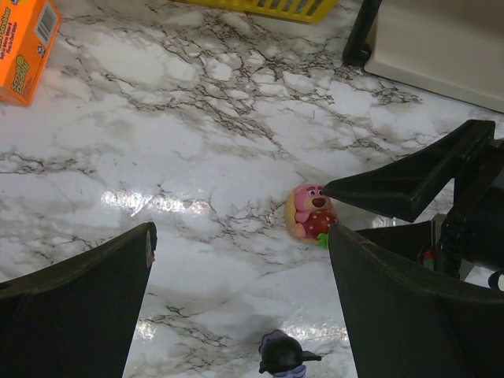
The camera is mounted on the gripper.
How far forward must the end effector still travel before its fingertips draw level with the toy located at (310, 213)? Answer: Approx. 97 mm
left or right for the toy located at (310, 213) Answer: Right
